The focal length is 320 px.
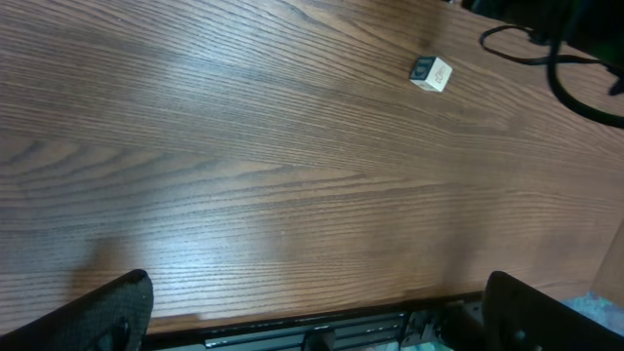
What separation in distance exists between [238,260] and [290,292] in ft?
0.290

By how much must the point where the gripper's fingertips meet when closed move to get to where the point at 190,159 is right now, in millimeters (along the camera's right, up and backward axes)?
(-117, 50, -210)

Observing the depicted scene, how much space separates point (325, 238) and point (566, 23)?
307 millimetres

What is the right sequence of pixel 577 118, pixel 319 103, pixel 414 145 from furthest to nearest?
pixel 577 118
pixel 414 145
pixel 319 103

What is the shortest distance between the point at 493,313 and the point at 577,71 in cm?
62.6

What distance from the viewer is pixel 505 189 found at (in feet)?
1.735

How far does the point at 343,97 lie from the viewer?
0.353m

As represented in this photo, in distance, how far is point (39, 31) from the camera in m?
0.233

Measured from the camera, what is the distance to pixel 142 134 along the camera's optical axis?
282 millimetres

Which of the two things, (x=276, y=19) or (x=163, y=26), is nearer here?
(x=163, y=26)

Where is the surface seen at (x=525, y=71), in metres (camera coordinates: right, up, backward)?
(0.312, 0.154, -0.462)

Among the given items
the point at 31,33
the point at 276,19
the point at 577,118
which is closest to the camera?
the point at 31,33

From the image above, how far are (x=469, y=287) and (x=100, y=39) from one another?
63.9 cm

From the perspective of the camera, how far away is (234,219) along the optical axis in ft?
1.127

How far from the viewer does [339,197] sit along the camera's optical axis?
393 mm

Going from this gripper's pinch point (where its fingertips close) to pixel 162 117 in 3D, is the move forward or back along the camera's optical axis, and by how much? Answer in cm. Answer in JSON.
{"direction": "forward", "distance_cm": 18.9}

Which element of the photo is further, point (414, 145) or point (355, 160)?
point (414, 145)

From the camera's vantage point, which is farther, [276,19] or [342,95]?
[342,95]

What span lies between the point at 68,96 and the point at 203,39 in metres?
0.117

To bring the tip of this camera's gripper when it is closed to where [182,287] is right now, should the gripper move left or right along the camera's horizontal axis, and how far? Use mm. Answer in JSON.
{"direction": "left", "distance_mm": 35}

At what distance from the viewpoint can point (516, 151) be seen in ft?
1.676

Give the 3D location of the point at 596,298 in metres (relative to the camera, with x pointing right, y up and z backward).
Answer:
(0.739, -0.320, -0.819)

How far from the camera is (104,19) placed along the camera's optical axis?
0.807 feet

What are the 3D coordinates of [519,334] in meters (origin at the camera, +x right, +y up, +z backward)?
(0.040, -0.031, -0.061)

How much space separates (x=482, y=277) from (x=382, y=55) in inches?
18.06

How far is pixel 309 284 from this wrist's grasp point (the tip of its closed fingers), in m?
0.337

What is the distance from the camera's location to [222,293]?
0.365m
